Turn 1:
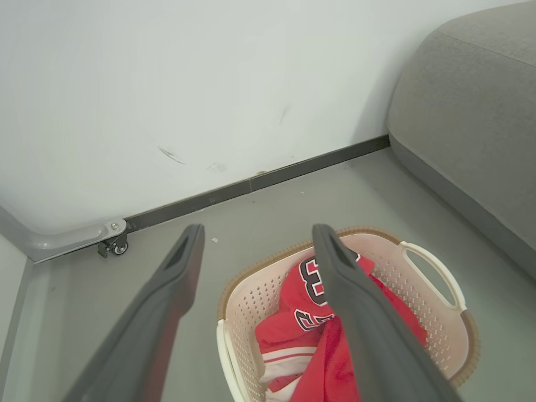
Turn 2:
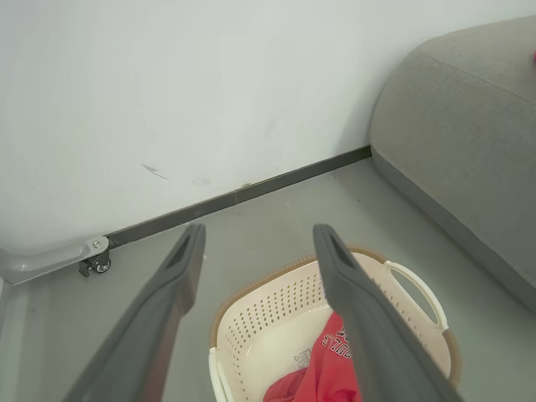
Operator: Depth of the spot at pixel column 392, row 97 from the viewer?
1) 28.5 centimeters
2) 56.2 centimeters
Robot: 2
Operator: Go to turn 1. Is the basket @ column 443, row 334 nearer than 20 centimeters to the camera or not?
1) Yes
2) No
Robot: 2
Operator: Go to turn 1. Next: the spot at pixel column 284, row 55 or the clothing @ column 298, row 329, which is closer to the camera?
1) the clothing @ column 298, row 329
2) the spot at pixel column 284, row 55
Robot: 1
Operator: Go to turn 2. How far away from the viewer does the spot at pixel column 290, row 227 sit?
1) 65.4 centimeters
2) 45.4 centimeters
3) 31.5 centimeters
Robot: 1
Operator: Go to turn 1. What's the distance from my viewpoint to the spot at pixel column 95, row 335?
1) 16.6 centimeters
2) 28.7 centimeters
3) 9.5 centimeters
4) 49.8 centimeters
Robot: 4
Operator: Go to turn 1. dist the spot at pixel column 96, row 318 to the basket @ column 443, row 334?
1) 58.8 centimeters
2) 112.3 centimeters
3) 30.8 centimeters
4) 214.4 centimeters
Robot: 1
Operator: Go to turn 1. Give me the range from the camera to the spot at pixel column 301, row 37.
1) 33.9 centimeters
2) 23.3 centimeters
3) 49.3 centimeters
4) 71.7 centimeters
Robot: 3
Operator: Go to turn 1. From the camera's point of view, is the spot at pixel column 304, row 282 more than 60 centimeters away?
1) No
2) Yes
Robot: 1
